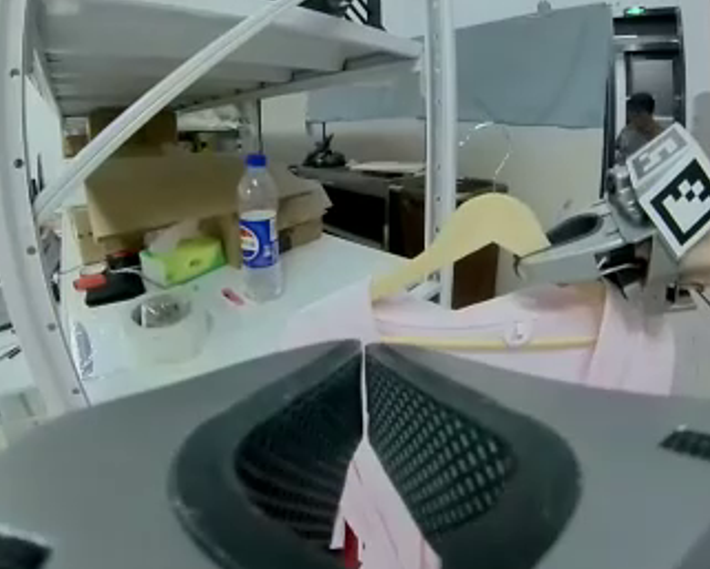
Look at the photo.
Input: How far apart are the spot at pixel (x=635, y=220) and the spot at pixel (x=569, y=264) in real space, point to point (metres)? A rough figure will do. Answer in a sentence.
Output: The distance from the spot at pixel (x=635, y=220) to the spot at pixel (x=569, y=264) is 0.06 metres.
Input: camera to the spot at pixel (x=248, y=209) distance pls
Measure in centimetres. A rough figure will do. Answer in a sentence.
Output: Measured from the camera, the spot at pixel (x=248, y=209) is 47 centimetres away.
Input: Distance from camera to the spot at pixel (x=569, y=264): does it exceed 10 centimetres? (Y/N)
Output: Y
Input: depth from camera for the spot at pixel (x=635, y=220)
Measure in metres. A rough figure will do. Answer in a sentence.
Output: The spot at pixel (x=635, y=220) has a depth from the camera of 0.21 metres.
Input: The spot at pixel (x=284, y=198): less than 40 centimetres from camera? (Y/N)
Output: N
